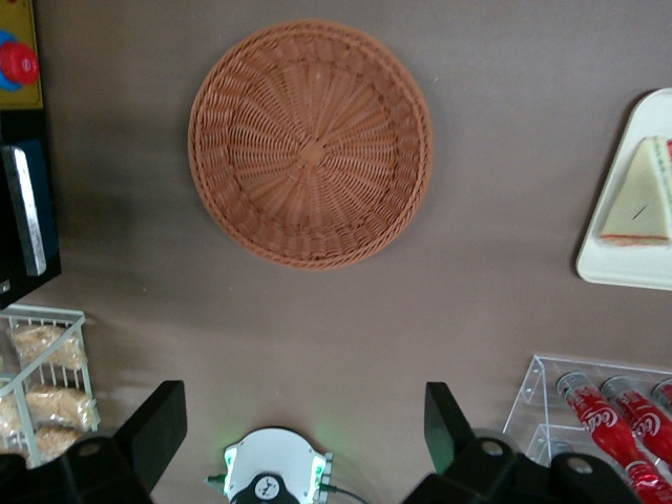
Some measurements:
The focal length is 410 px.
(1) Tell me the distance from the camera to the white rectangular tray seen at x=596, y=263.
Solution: 584 millimeters
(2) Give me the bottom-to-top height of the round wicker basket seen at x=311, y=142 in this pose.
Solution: 57 millimeters
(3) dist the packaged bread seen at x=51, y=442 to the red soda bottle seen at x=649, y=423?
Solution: 945 millimeters
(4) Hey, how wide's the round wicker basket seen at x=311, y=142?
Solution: 290 millimeters
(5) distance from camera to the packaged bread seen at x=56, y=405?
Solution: 673 millimeters
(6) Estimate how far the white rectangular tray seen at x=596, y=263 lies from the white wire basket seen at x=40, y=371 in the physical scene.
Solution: 899 millimeters
